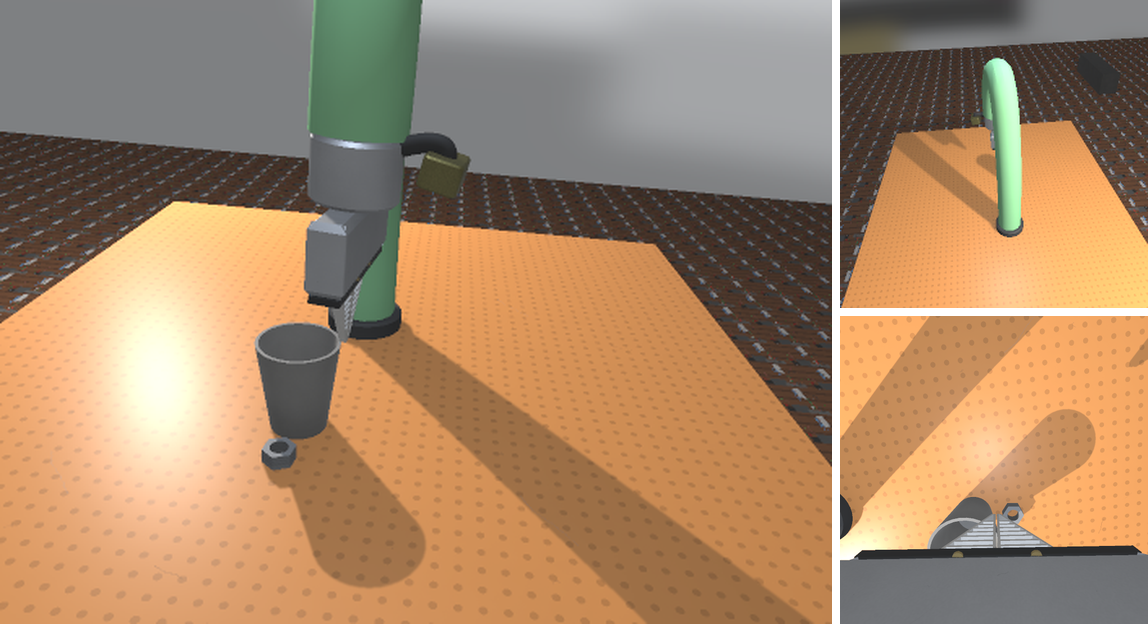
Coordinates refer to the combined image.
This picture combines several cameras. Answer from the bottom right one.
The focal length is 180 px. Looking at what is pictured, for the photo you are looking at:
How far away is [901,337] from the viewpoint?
0.214 metres

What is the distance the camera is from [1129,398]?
23.2cm

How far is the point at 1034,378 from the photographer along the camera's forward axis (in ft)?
0.740

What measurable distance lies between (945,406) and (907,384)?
0.173ft

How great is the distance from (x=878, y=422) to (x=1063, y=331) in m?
0.256

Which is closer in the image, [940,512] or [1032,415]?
[1032,415]

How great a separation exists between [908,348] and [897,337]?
16 millimetres

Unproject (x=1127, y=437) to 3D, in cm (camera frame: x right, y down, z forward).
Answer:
(17.9, -4.3, 24.2)

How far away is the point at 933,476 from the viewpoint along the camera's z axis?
0.818 feet

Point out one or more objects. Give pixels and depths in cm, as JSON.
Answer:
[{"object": "nut", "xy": [1011, 506], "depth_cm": 24.6}]

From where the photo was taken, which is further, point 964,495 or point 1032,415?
point 964,495

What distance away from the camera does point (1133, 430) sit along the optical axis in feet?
0.789

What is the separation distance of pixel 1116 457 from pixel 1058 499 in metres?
0.096

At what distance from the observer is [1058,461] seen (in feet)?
0.812

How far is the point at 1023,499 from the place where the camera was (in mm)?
258

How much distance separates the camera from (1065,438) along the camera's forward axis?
241 millimetres

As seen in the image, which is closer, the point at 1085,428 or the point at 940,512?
the point at 1085,428

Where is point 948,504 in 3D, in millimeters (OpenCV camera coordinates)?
(-66, 49, 258)
